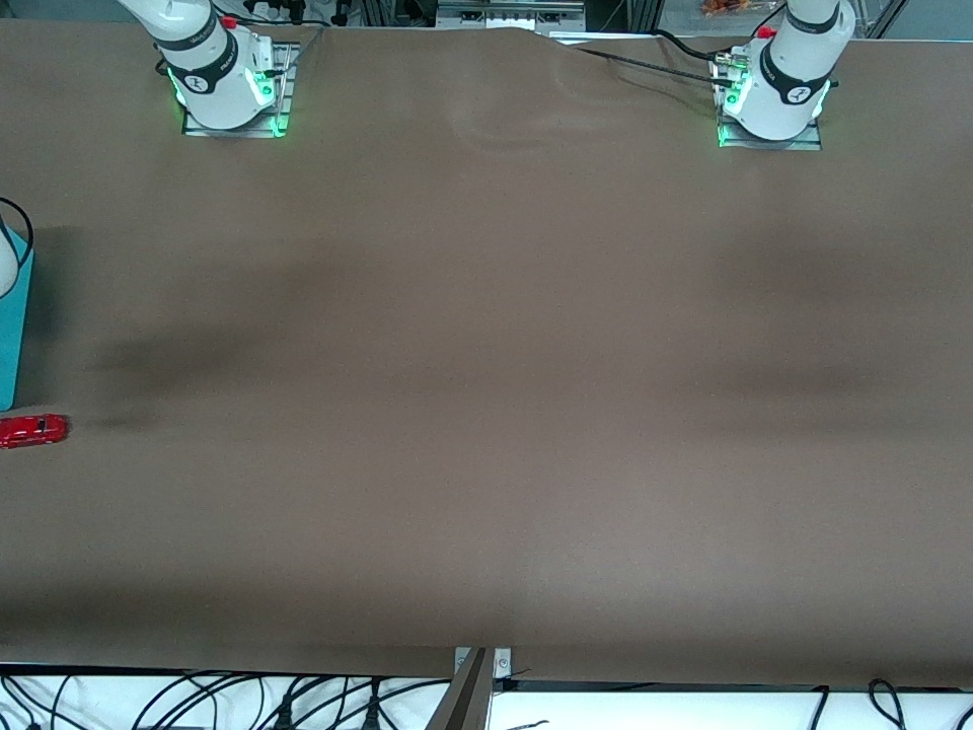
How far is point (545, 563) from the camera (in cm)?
100.3
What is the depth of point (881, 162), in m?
1.224
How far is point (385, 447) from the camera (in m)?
1.064
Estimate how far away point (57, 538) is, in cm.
101.6
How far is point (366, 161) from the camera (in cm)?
123.1
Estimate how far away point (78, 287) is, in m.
1.157
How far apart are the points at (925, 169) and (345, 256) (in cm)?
107.8
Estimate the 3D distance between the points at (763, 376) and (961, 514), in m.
0.359
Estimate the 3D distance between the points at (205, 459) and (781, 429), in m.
0.928
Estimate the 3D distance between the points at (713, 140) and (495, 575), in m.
0.879
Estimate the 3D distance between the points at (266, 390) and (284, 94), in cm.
60.0
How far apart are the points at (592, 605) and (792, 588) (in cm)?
30.2
